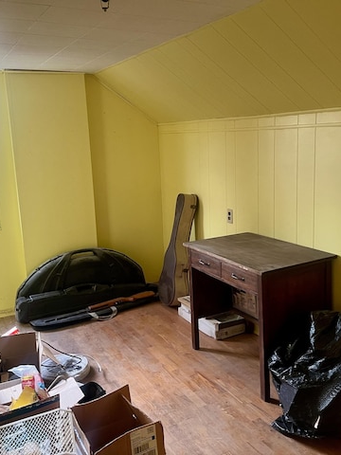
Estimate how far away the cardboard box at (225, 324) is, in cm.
341.8
